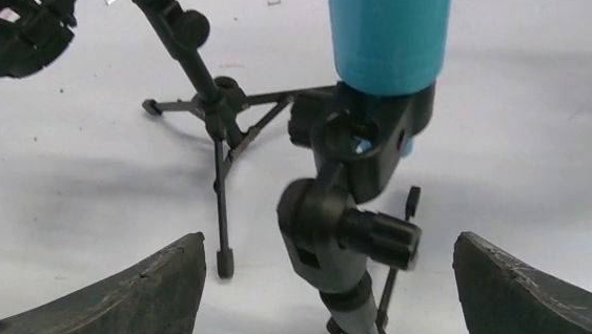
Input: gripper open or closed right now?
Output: Open, fingers wide apart
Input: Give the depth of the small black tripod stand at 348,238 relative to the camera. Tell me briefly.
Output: Along the camera's viewing axis, the small black tripod stand at 348,238 is 10.7 centimetres out.
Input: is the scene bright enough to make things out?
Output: Yes, it's brightly lit and the dark parts stand out clearly against the pale surface.
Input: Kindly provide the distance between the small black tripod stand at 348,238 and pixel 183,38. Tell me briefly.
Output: The distance separating the small black tripod stand at 348,238 and pixel 183,38 is roughly 19.9 centimetres.
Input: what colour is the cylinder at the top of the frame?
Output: It's light blue.
